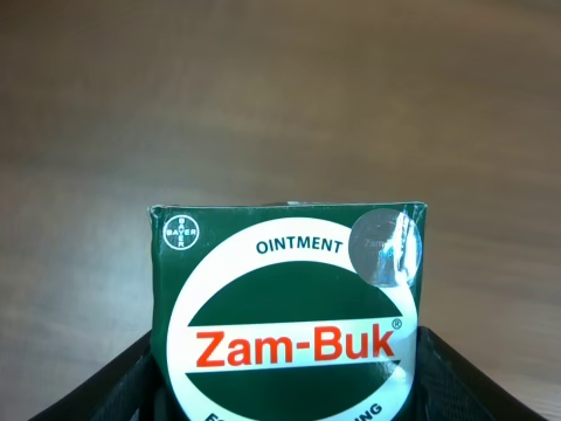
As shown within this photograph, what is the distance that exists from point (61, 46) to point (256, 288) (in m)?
0.348

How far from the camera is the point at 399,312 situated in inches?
3.29

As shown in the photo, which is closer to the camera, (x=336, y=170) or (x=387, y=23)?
(x=336, y=170)

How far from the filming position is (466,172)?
30.3 cm

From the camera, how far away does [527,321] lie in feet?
0.860

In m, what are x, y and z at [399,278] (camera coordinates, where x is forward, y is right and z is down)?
(0.084, 0.027, 0.015)

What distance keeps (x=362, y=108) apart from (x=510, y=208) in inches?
5.66

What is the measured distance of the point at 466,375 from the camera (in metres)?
0.066

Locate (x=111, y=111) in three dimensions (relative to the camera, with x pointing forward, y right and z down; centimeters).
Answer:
(31.0, -13.6, -8.0)

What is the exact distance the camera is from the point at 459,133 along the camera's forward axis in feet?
1.034

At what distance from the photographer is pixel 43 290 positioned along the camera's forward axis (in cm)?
25.9

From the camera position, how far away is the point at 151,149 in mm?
300

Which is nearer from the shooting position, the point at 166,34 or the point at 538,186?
the point at 538,186

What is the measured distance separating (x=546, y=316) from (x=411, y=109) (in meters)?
0.190

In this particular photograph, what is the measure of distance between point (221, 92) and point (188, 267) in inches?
10.44

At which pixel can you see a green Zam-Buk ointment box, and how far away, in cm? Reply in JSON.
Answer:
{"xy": [288, 291], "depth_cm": 8.2}

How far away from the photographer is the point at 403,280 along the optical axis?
3.32 inches

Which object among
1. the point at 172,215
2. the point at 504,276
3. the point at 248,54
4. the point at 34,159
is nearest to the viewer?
the point at 172,215
